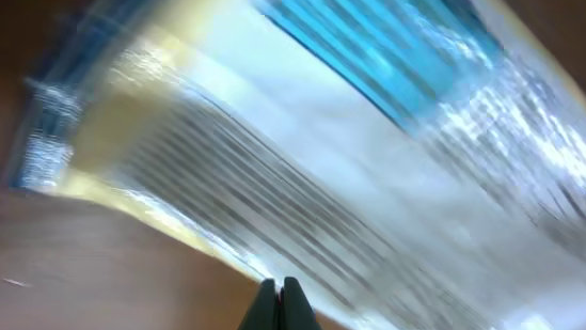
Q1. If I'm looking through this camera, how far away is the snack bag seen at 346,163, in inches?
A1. 5.7 inches

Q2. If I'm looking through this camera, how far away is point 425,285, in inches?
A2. 7.3 inches

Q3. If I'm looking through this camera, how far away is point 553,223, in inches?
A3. 6.4 inches

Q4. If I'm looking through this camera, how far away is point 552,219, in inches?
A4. 6.4 inches

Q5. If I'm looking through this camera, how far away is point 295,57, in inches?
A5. 4.7 inches

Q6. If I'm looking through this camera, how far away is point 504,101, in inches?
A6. 5.1 inches

